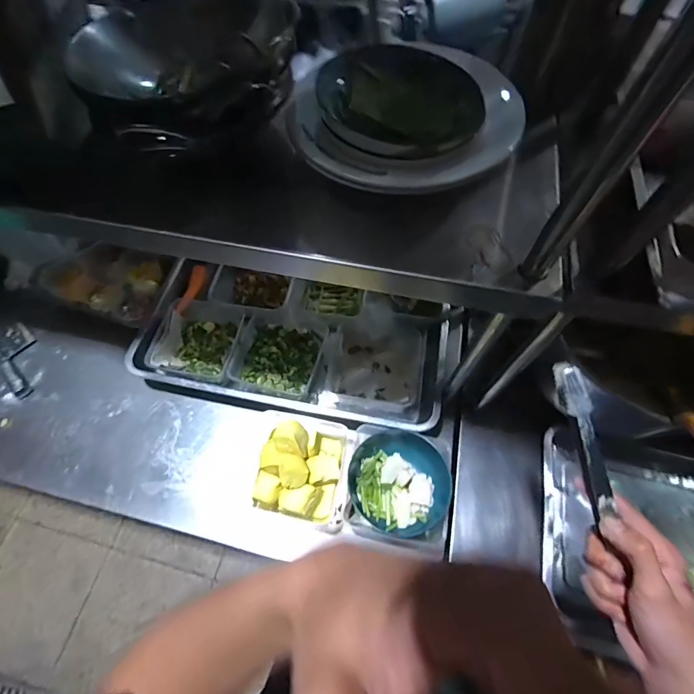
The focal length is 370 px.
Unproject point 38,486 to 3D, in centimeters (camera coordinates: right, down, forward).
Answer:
(-55.7, 25.0, 66.0)

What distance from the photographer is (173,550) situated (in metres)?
1.290

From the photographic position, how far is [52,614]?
1279 millimetres

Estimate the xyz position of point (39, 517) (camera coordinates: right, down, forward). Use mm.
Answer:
(-1139, 627, 1359)

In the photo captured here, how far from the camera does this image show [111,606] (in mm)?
1236

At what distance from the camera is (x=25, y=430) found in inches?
27.64

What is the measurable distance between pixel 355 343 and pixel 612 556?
531mm

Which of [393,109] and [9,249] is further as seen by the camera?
[9,249]

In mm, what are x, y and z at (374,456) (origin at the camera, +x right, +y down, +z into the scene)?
(45, 183, 635)

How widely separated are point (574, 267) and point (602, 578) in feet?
0.931

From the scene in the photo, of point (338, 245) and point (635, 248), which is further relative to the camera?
point (338, 245)

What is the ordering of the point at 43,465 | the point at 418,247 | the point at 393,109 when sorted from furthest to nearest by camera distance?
the point at 43,465 → the point at 418,247 → the point at 393,109

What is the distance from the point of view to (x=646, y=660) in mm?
320

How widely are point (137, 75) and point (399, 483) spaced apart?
621mm

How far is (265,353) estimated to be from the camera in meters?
0.734

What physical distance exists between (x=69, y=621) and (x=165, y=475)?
3.763 ft

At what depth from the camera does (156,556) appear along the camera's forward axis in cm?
127.1

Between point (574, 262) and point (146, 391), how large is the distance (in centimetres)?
74.3

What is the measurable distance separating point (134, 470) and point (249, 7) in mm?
709

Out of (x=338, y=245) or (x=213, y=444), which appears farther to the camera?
(x=213, y=444)

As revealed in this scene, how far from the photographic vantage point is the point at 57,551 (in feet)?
4.254

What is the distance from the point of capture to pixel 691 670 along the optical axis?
0.972 feet

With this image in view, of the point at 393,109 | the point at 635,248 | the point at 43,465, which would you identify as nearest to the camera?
the point at 635,248
